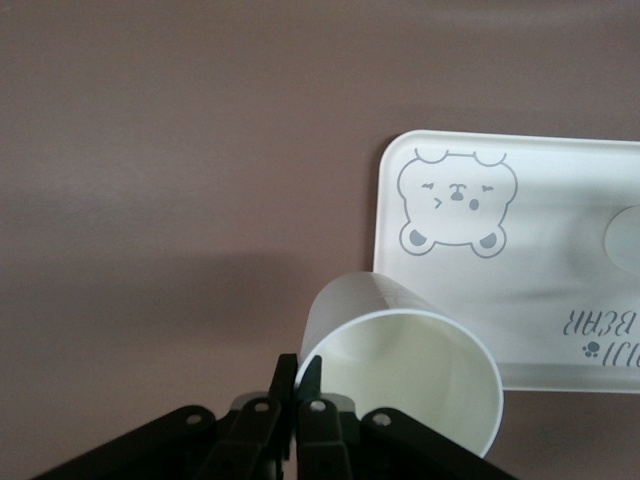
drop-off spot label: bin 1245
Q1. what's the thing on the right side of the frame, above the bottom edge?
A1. It's a white rectangular tray with a cartoon bear printed on it.

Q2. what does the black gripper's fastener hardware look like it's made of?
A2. The fasteners look like metal screws.

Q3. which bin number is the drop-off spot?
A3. Bin 1245

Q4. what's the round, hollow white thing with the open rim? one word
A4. Cup

Q5. Which has more distance from the camera: the spot at pixel (x=393, y=435) or the spot at pixel (x=33, y=401)?
A5. That's the spot at pixel (x=33, y=401).

Q6. I need to know which is nearer the camera, the cup seen at (x=400, y=371) or the tray seen at (x=560, y=250).
A6. The cup, it seems.

Q7. What distance separates the spot at pixel (x=574, y=360) from the camera? Roughly is fine.
A7. Around 35 centimetres.

